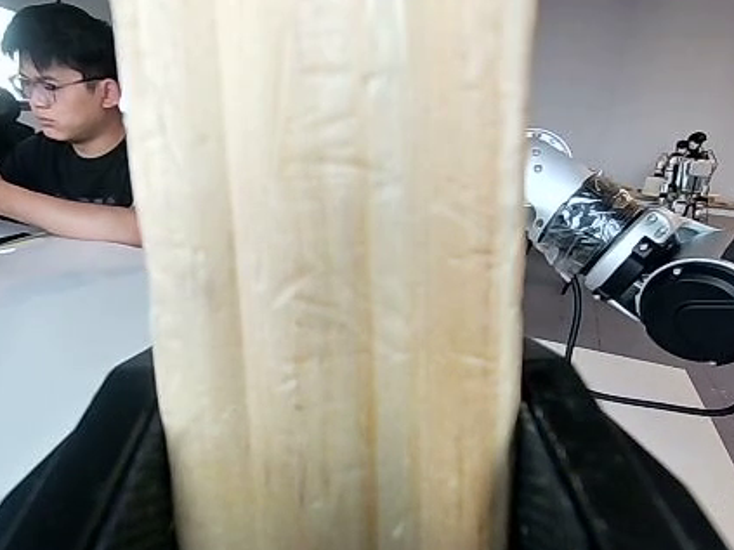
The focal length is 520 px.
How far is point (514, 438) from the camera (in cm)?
6.3
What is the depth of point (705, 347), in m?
0.321
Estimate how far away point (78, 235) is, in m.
1.000
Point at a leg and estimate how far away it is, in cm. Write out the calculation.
Position in the image: (327, 271)
Endpoints: (148, 268), (523, 268)
Apparent size = 523 - 148 = 375 px
Real size ≈ 4.3 cm
Distance from the camera = focal length × real size / apparent size = 520 × 4.3 / 375 = 6.0 cm
